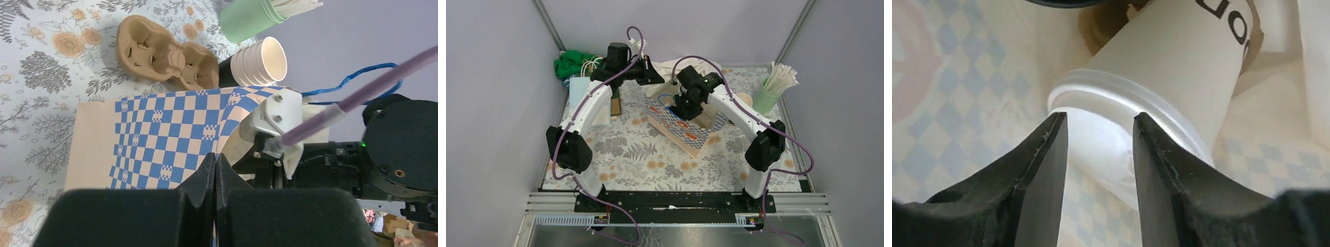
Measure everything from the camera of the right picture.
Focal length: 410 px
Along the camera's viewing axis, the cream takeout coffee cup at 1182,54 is 0.201 m out.
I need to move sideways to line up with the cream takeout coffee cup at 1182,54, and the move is 0.041 m to the right.
